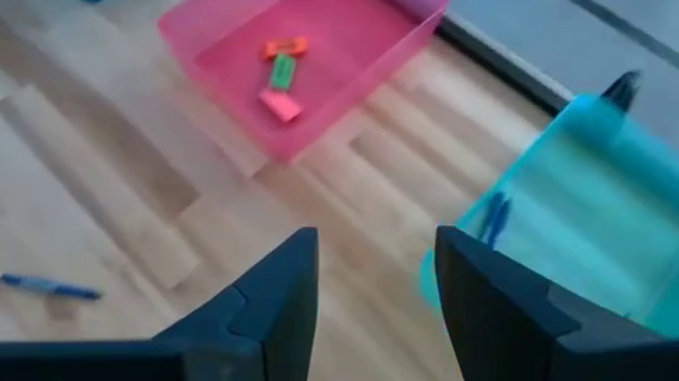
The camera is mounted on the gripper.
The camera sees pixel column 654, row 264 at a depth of 44 cm.
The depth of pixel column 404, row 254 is 43 cm.
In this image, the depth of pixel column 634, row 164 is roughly 46 cm.
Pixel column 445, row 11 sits 53 cm from the camera.
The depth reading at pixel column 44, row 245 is 41 cm.
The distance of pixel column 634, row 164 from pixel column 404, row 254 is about 26 cm.
